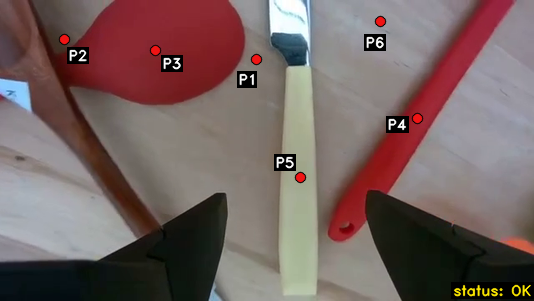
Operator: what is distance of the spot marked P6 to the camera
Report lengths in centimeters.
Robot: 11.0 cm.
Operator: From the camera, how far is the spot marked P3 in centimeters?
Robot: 10.8 cm.
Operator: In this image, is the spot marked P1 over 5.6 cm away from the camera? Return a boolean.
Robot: True
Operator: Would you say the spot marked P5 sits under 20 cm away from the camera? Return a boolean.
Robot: True
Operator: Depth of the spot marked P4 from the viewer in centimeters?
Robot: 11.9 cm.
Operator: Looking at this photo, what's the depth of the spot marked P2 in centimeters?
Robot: 10.8 cm.
